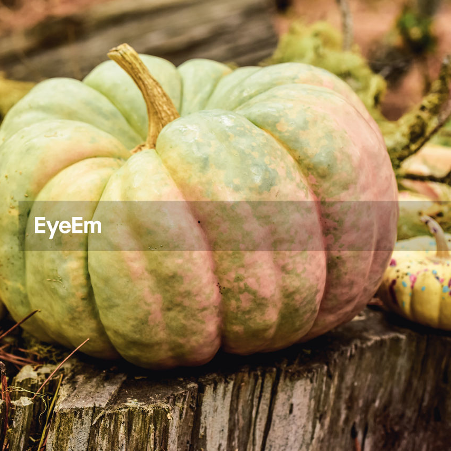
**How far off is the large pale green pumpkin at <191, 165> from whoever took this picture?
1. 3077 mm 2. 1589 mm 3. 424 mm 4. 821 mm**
3. 424 mm

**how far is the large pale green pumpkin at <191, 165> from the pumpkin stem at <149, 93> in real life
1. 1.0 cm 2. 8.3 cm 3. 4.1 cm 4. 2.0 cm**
2. 8.3 cm

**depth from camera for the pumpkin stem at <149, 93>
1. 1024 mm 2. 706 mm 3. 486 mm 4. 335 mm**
3. 486 mm

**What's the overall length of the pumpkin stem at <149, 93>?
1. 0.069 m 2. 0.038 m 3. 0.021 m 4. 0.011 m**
1. 0.069 m

